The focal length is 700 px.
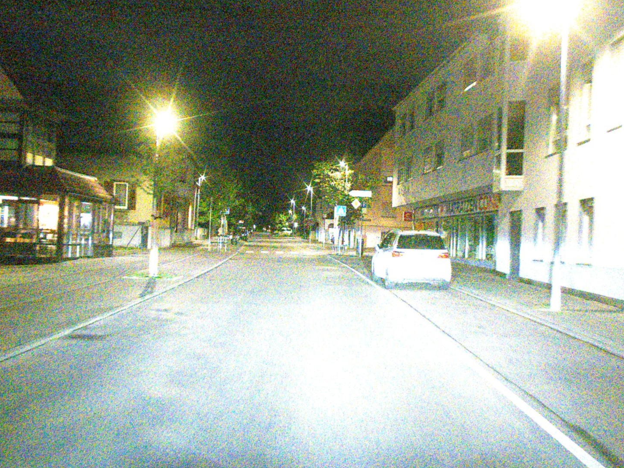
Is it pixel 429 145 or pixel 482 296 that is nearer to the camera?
pixel 482 296

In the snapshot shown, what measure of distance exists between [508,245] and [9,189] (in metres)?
18.8

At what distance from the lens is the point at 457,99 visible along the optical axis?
105ft

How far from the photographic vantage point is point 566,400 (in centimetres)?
652

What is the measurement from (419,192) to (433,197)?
320 centimetres

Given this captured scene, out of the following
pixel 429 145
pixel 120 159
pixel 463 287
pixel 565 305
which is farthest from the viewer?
pixel 120 159

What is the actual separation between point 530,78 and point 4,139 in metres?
20.1

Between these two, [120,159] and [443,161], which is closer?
[443,161]

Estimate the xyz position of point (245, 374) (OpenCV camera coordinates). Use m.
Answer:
(-0.73, 1.47, 7.69)

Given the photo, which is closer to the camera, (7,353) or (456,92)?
(7,353)

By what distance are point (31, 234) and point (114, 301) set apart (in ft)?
65.1

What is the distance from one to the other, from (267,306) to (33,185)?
1629 centimetres

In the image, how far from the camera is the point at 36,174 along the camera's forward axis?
2763 cm

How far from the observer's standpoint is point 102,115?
42.7 metres

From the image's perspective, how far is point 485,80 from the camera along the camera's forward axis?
28.2 meters

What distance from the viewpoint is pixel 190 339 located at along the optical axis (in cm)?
1004

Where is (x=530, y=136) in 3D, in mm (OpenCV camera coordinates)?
(6969, -2958, 22019)

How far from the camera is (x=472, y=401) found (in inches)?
255

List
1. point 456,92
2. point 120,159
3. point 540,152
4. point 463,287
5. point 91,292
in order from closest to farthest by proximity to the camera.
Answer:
1. point 91,292
2. point 463,287
3. point 540,152
4. point 456,92
5. point 120,159

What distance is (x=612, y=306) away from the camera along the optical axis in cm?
1438

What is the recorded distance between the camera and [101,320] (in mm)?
11728

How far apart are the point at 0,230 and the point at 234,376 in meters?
22.7

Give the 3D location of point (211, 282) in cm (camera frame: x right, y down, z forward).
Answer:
(-299, 138, 2080)
